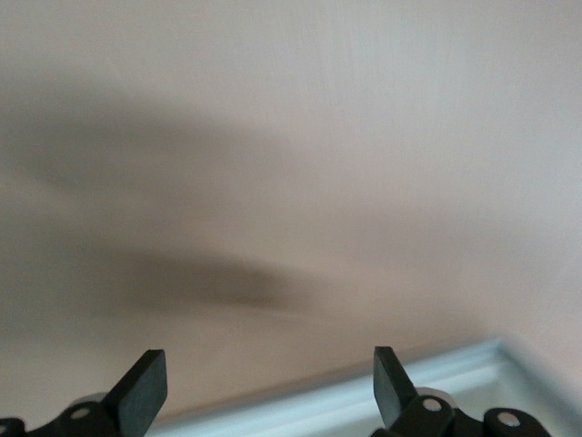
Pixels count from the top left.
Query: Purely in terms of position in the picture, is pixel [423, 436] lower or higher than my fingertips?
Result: lower
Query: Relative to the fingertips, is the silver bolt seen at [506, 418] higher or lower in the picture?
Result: lower
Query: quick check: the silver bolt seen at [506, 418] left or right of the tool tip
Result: right
